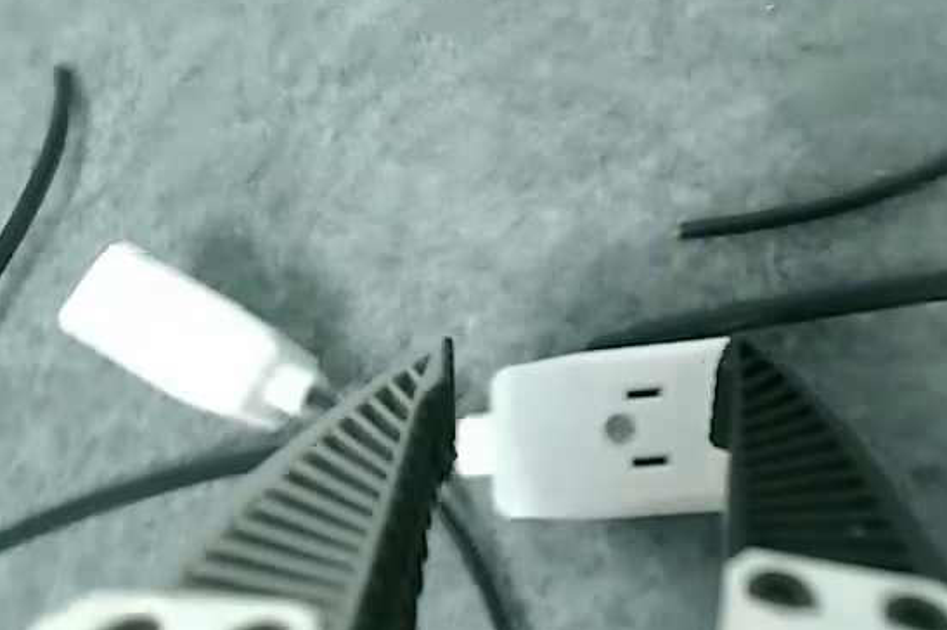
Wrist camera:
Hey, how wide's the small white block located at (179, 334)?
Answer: 2 cm
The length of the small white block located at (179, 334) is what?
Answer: 6 cm
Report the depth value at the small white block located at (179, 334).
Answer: 16 cm
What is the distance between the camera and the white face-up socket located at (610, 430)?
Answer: 14 cm
